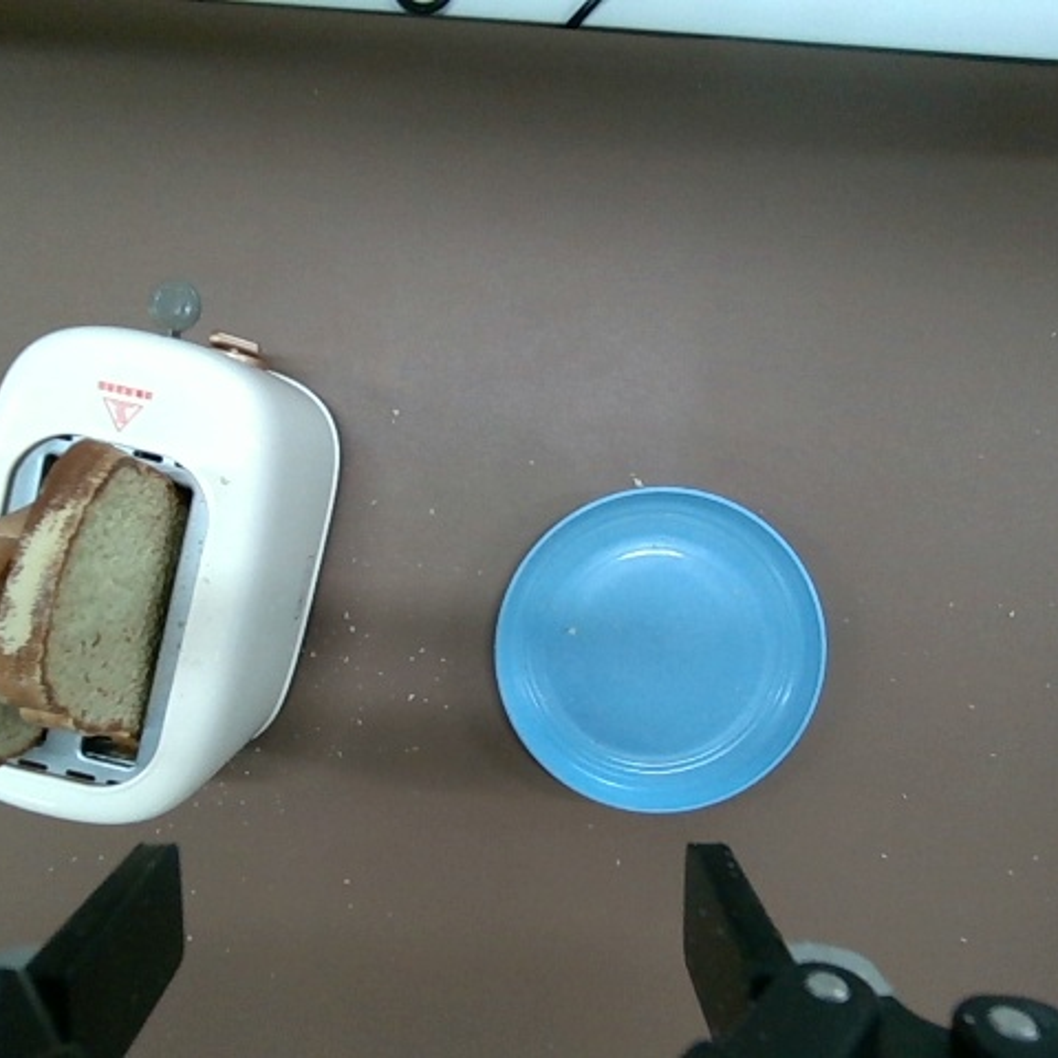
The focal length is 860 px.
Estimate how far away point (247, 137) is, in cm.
51.5
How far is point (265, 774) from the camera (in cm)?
54.2
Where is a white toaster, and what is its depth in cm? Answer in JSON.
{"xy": [245, 439], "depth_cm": 37.0}
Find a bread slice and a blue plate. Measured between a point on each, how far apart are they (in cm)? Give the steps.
Bread slice: pixel (78, 629), depth ≈ 30.9 cm
Blue plate: pixel (662, 627), depth ≈ 53.0 cm
Difference across the image ≈ 25.7 cm
Depth difference = 53.0 - 30.9 = 22.1 cm
Distance = √(difference across the image² + depth difference²) = √(25.7² + 22.1²) = 33.9 cm
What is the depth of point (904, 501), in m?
0.530
